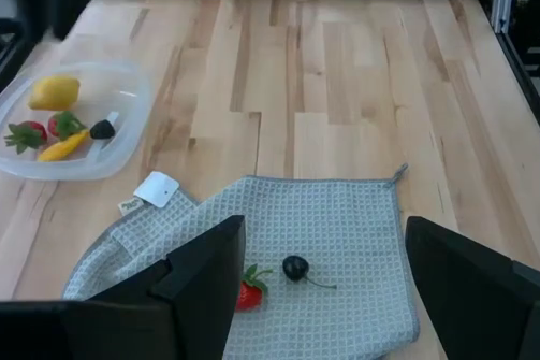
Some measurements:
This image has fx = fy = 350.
The small white tag at (160,189) lies to the gripper's left.
To grasp the red berry at (24,138), the jaws have to slide left.
